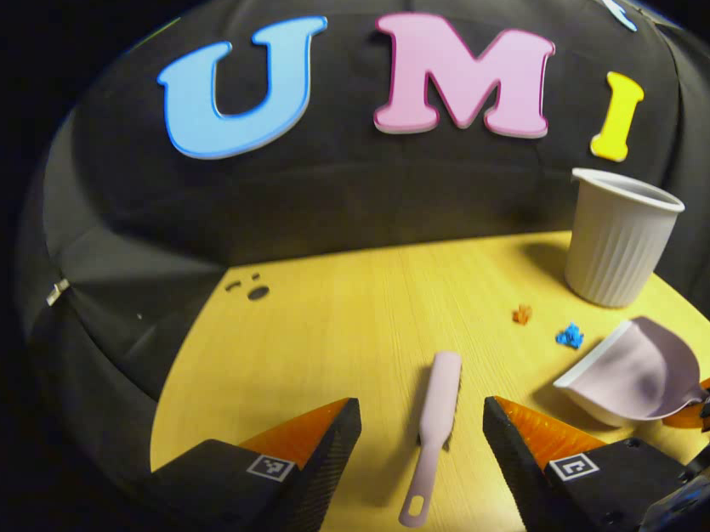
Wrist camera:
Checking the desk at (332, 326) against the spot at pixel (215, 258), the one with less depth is the desk at (332, 326).
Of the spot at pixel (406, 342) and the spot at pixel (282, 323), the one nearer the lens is the spot at pixel (406, 342).
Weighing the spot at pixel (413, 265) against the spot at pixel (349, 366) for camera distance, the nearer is the spot at pixel (349, 366).
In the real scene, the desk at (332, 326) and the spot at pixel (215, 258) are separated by 327 mm, point to point.
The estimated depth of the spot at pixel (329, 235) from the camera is 555 mm.
